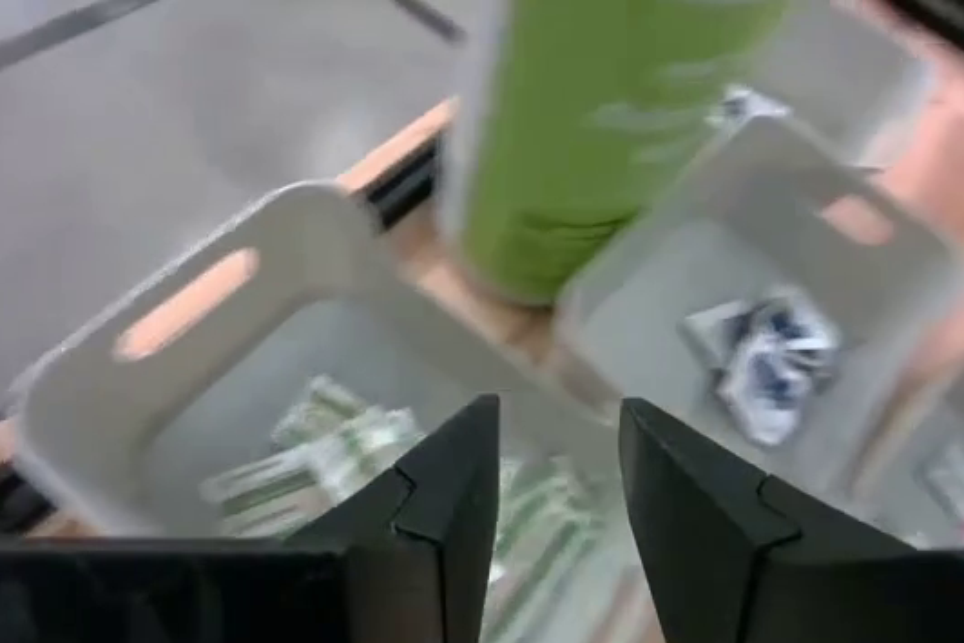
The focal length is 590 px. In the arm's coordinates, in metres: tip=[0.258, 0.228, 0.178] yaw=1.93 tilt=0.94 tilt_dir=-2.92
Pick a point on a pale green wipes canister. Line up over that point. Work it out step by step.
Pale green wipes canister: pixel (597, 78)
Where the gripper would land: (470, 586)
Gap right in the picture ≈ 0.018 m
Gap up in the picture ≈ 0.125 m
Picture right, in the arm's axes = (cos(yaw), sin(yaw)) = (cos(1.93), sin(1.93)) = (-0.352, 0.936)
Picture up, in the arm's axes = (-sin(yaw), cos(yaw)) = (-0.936, -0.352)
Move = gap right × picture right + gap up × picture up = 0.018 × (-0.352, 0.936) + 0.125 × (-0.936, -0.352) = (-0.123, -0.027) m
Target = tip + move = (0.258, 0.228) + (-0.123, -0.027) = (0.135, 0.201) m
Distance to move = √((-0.123)² + (-0.027)²) = 0.126 m
Lined up before the move (within 0.02 m)? 0.126 ≥ 0.02, so no
